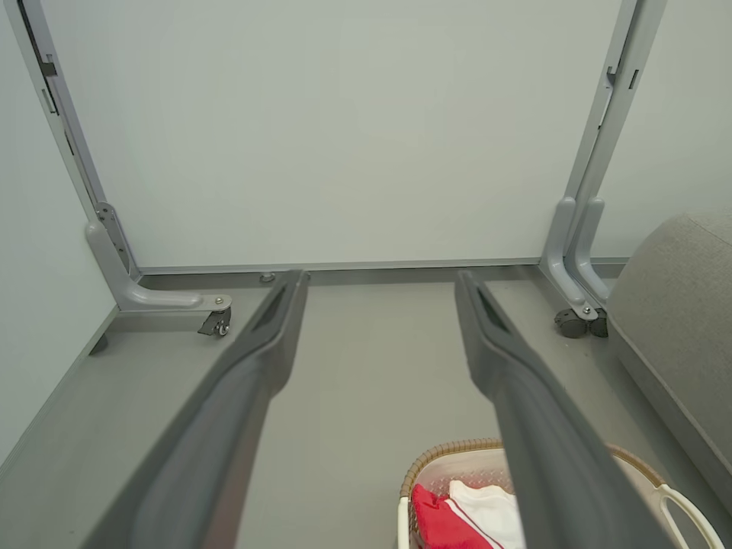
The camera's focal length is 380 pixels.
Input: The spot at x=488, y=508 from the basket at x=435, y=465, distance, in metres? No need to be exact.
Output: 0.07
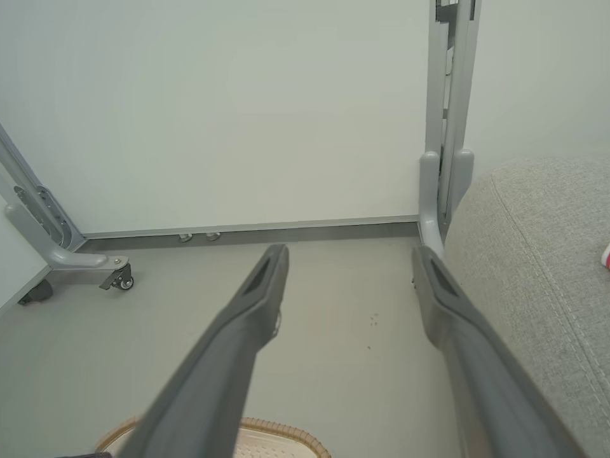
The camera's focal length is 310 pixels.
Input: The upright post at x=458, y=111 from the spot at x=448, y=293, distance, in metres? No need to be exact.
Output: 0.60
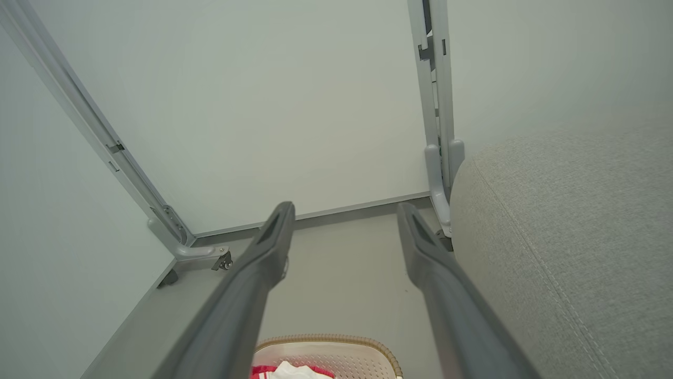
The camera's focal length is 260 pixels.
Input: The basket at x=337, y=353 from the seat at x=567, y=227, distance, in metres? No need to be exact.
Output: 0.39
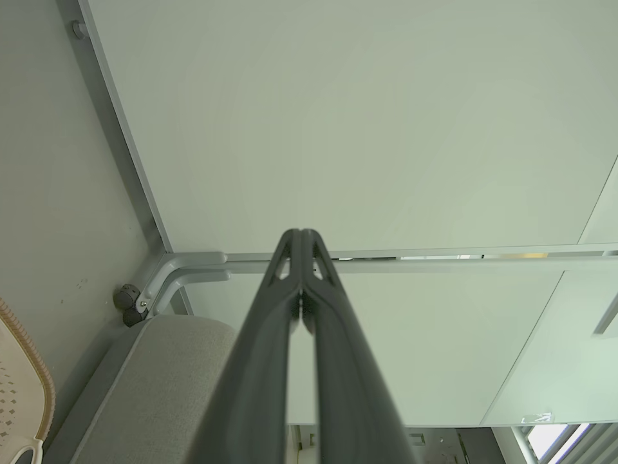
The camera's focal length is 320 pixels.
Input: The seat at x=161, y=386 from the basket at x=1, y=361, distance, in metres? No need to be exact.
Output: 0.27
